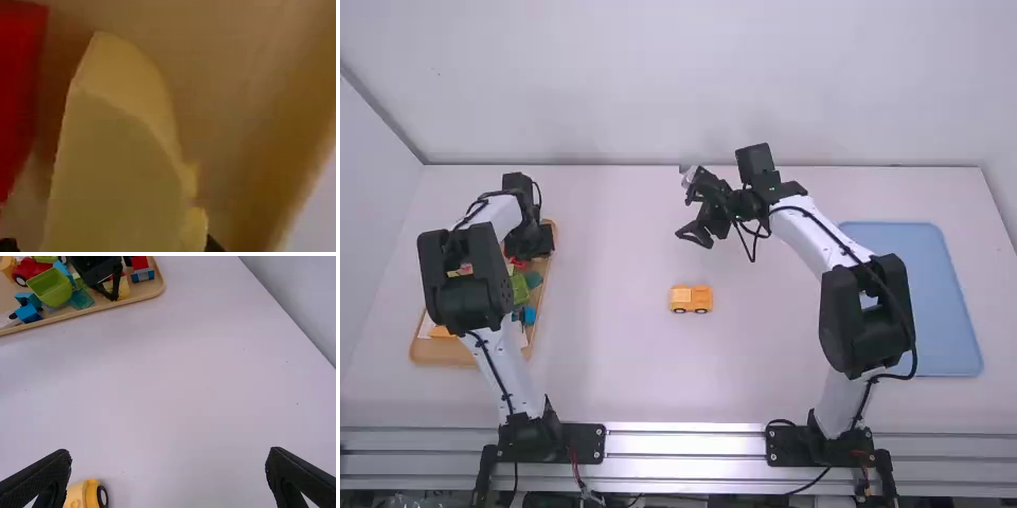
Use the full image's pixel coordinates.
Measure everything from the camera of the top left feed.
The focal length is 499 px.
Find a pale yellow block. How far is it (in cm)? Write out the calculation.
Location: (115, 202)
Opposite edges: (50, 195), (194, 228)
Size in pixels = √((194 − 50)² + (228 − 195)²) = 148 px
Real size ≈ 2.3 cm
Distance = focal length × real size / size in pixels = 499 × 2.3 / 148 = 7.8 cm
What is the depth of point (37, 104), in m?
0.099
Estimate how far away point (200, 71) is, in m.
0.095
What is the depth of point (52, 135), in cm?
10.3
